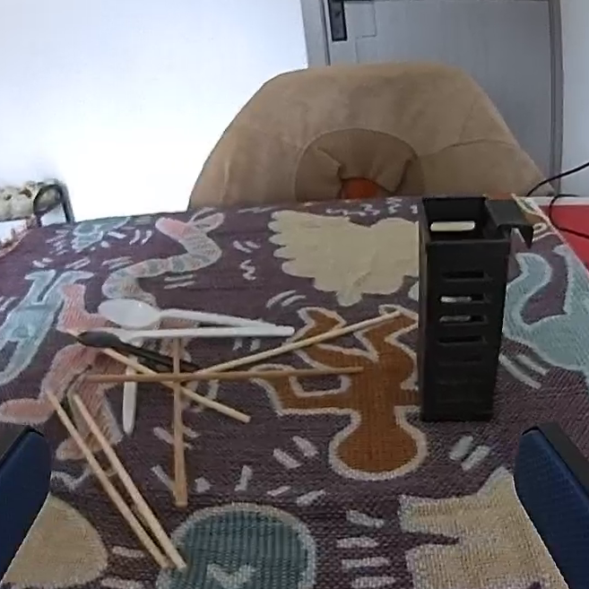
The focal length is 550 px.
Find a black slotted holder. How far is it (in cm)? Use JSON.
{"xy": [460, 323], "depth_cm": 29.6}
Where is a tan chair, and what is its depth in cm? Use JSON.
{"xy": [368, 134], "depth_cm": 86.1}
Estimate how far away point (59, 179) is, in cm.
208.9
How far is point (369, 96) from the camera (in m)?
0.86
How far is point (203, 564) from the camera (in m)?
0.25
